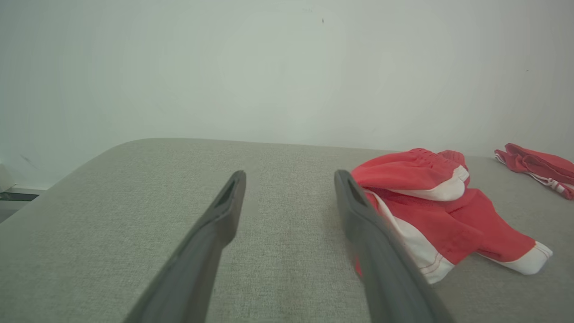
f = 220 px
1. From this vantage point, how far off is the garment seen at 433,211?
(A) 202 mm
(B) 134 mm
(A)
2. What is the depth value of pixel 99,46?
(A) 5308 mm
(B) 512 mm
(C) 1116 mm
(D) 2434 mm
(B)
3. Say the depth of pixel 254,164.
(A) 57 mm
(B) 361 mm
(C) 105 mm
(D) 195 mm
(B)
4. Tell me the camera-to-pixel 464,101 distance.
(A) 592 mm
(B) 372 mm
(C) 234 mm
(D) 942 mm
(A)
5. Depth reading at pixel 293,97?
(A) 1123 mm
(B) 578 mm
(B)
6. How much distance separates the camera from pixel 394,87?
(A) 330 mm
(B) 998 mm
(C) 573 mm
(C)
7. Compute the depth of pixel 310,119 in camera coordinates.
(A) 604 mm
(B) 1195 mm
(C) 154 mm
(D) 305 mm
(A)
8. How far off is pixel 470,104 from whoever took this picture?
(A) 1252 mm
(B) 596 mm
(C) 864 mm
(B)
